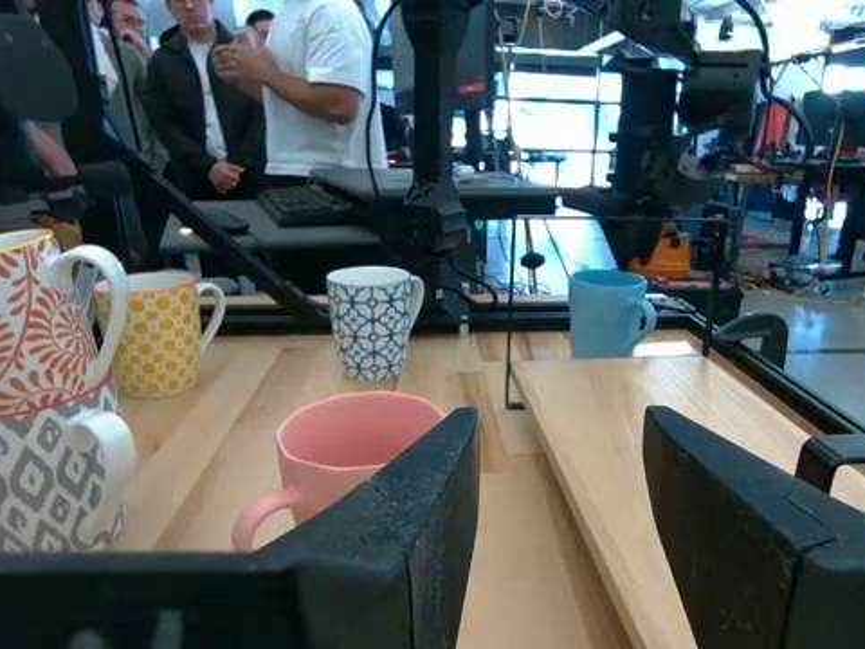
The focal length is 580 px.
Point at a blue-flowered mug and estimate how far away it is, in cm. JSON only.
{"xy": [375, 291], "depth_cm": 56.1}
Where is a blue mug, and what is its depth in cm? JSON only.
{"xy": [611, 307], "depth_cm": 59.7}
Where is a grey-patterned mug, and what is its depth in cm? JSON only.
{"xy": [38, 466], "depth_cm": 30.3}
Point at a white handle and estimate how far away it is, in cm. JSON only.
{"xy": [98, 426], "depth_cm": 31.0}
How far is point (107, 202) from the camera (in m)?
0.640
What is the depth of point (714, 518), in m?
0.077
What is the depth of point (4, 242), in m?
0.295
